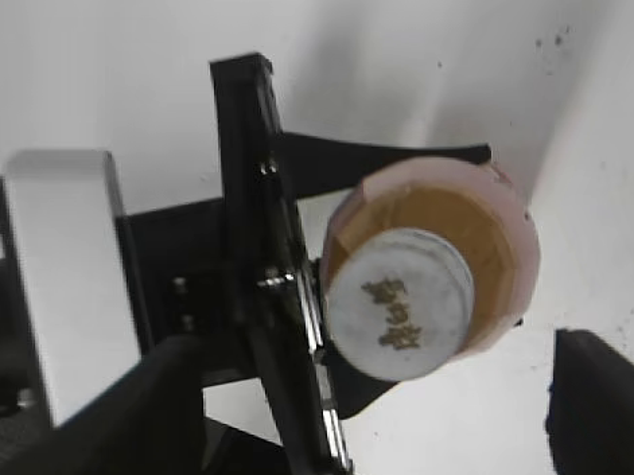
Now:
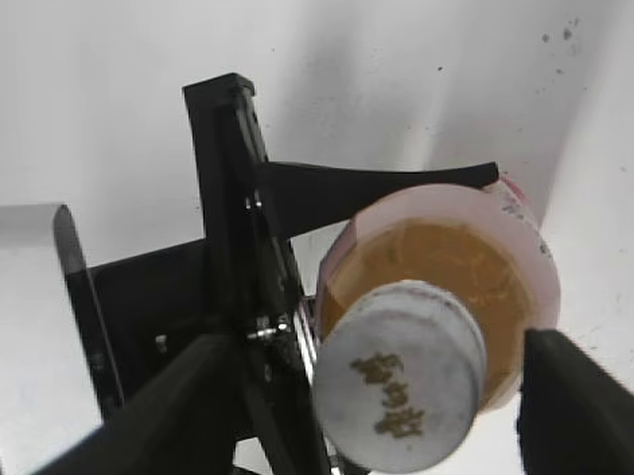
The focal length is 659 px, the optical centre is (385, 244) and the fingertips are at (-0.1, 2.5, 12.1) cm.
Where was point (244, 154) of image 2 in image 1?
[261, 124]
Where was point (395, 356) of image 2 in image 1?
[400, 281]
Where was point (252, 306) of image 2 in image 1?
[261, 258]
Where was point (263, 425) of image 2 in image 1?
[265, 366]
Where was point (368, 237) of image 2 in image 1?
[375, 195]
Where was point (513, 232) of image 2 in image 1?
[502, 200]
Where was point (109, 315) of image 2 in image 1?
[136, 257]
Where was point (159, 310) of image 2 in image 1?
[181, 256]
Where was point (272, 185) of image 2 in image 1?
[286, 152]
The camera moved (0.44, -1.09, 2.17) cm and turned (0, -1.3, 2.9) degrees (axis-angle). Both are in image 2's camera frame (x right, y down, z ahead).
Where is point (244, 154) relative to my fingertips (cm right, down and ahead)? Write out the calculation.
In image 1: (261, 124)
Lens distortion: small
Corrected for the turn = (261, 124) rotated by (0, 1.3, -2.9) degrees = (271, 131)
Shift in x = 271 − 244 = 27 px
Pixels from centre = 271 − 385 = -114 px
Depth = (focal length × move right − pixels from centre × move ahead) / shift = (659 × 0.44 − (-114) × 2.17) / 27 = (289.96 − (-247.38)) / 27 = 537.34 / 27 = 19.9 cm
Right of the camera = (x − centre x) × depth / focal length = (244 − 385) × 19.9 / 659 = -4.3 cm
Down from the camera = (y − centre y) × depth / focal length = (154 − 244) × 19.9 / 659 = -2.7 cm
From the fingertips = (right, down, depth) − fingertips = (-4.3, -2.7, 19.9) − (-0.1, 2.5, 12.1) = (-4.2, -5.2, 7.8) cm
If I closed now, would that point be between the fingertips? no
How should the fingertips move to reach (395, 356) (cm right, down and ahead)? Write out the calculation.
In image 1: (400, 281)
Lens distortion: small
Corrected for the turn = (400, 281) rotated by (0, 1.3, -2.9) degrees = (417, 280)
Shift in y = 280 − 356 = -76 px
Pixels from centre = 280 − 244 = 36 px
Depth = (focal length × move down − pixels from centre × move ahead) / shift = (659 × (-1.09) − 36 × 2.17) / (-76) = (-718.31 − 78.12) / (-76) = -796.43 / (-76) = 10.5 cm
Right of the camera = (x − centre x) × depth / focal length = (395 − 385) × 10.5 / 659 = 0.2 cm
Down from the camera = (y − centre y) × depth / focal length = (356 − 244) × 10.5 / 659 = 1.8 cm
From the fingertips = (right, down, depth) − fingertips = (0.2, 1.8, 10.5) − (-0.1, 2.5, 12.1) = (0.3, -0.7, -1.6) cm
If I closed now, would that point be between the fingertips? maybe
